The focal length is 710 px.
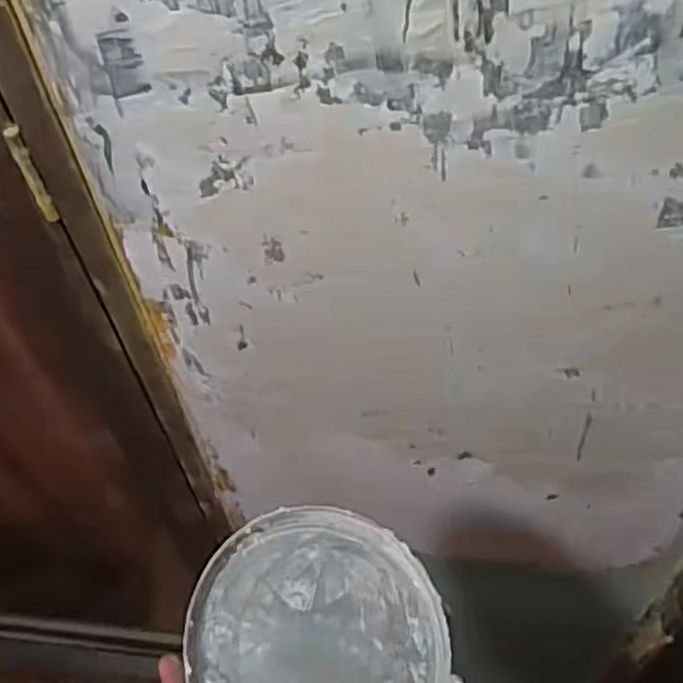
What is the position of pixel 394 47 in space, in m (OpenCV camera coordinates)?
(0.030, -0.170, 0.405)

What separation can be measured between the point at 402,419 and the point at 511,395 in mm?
111

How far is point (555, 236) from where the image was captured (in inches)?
19.86

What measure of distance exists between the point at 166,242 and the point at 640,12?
1.176 feet

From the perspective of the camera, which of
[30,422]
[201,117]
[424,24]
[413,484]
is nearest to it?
[424,24]

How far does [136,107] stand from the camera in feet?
1.498

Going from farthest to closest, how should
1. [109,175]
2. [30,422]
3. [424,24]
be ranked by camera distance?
[30,422] > [109,175] > [424,24]

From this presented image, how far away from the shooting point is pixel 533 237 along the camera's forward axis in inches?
20.00

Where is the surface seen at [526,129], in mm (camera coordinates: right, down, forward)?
(114, -132, 441)

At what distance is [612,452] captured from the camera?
72.3 centimetres

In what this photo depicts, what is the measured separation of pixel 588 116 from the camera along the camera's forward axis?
0.427m

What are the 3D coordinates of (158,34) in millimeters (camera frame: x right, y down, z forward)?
(-109, -183, 413)

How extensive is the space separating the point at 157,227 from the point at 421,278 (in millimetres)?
208

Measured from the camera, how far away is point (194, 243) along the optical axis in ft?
1.806

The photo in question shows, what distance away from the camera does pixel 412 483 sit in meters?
0.909

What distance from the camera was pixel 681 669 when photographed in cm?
131.5

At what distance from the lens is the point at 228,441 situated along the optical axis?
2.600 ft

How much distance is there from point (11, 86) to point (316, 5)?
215mm

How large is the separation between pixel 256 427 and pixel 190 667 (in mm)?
382

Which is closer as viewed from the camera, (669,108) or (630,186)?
(669,108)

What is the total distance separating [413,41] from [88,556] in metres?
1.644

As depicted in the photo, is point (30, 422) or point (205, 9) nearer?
point (205, 9)

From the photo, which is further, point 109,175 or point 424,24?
point 109,175
